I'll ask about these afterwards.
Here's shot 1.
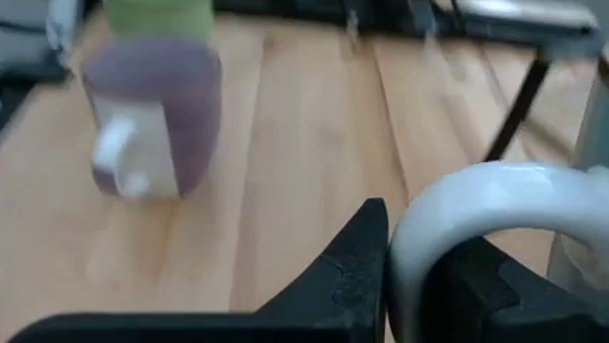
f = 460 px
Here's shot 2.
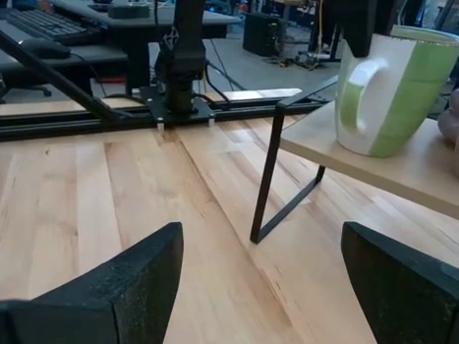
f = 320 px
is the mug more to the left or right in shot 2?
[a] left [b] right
[b]

